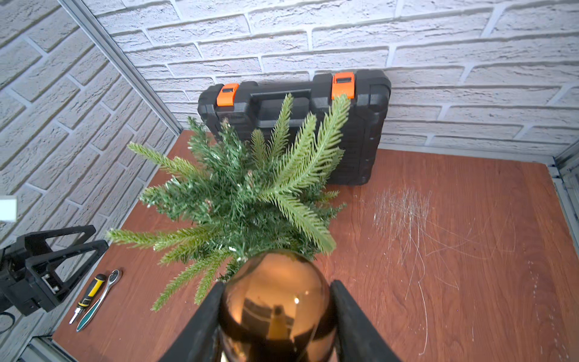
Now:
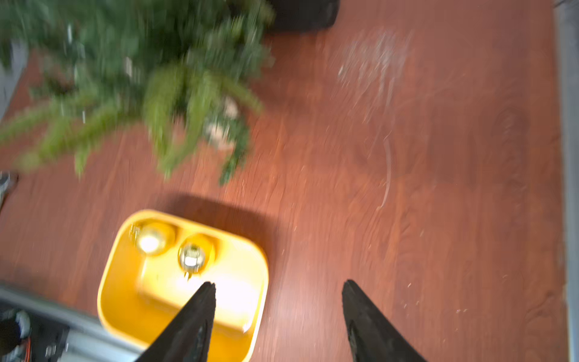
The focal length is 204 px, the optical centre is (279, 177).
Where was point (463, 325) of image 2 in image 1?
out of view
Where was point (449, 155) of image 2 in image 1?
[482, 308]
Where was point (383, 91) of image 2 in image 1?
[412, 239]
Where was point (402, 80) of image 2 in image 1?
[427, 230]
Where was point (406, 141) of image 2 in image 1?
[438, 288]
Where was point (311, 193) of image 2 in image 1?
hidden
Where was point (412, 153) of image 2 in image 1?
[445, 300]
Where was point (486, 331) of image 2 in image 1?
out of view
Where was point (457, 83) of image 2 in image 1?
[476, 239]
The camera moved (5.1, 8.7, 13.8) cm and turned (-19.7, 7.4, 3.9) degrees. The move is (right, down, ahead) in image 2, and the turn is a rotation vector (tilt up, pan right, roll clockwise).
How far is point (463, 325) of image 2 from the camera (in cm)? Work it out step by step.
Same point in image 1: out of view, so can't triangulate
Depth by eye ≈ 29.6 cm
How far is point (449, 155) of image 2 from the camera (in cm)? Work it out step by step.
Same point in image 1: (482, 308)
Lens distortion: small, but non-square pixels can throw off triangulation
Depth by eye ≈ 33.1 cm
